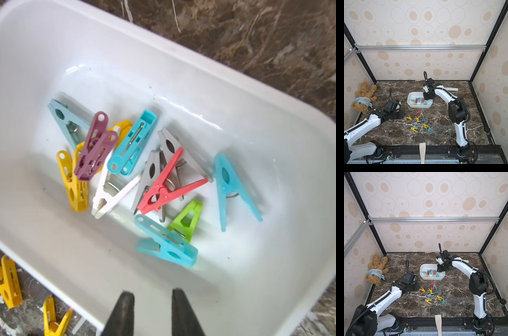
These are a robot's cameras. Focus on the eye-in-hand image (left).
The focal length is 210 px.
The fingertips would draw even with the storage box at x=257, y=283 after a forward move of 0.04 meters.
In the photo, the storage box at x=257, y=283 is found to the right of the gripper.
